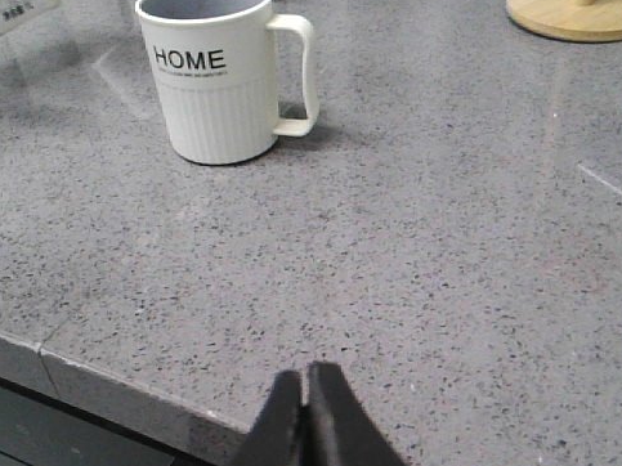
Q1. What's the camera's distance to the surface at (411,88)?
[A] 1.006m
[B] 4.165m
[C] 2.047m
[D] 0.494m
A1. D

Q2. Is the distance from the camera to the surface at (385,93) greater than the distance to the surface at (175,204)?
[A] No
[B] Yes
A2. B

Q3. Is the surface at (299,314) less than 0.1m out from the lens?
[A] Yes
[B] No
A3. B

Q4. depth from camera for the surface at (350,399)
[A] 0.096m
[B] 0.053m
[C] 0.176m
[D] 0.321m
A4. A

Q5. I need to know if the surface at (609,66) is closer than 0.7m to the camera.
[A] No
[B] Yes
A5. B

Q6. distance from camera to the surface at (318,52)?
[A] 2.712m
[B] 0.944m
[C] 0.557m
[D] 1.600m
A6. C

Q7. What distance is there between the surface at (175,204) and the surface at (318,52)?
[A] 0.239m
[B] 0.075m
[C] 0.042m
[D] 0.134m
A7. A

